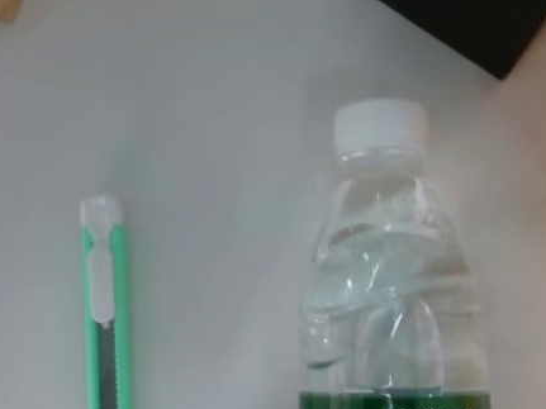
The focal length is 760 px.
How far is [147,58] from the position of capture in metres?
0.305

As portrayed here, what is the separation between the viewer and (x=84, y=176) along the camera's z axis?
0.297m

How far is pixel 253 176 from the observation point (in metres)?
0.293

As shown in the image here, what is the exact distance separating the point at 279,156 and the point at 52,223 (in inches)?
3.57

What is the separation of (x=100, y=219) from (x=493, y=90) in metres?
0.156

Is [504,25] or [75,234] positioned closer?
[504,25]

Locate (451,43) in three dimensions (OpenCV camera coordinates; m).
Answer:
(0.068, -0.062, 0.295)

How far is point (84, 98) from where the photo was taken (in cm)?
30.3

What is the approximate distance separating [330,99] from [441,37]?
4.9cm

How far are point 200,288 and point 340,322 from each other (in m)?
0.072

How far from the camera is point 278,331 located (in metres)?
0.282

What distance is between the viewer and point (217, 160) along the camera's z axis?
0.296 meters

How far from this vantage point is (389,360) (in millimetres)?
221

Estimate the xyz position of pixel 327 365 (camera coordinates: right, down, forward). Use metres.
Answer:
(0.016, 0.048, 0.229)

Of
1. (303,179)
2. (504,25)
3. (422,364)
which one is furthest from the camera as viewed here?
(303,179)

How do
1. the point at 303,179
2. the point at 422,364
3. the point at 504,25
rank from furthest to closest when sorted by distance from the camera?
the point at 303,179, the point at 504,25, the point at 422,364

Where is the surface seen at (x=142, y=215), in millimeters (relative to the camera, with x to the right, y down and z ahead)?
(-50, 4, 293)

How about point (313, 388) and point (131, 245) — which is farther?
point (131, 245)

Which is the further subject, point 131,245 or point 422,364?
point 131,245

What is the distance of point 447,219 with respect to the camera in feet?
0.941

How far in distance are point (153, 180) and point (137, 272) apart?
36 mm

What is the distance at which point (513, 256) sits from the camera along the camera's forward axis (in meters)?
0.283

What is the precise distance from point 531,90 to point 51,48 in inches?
7.41
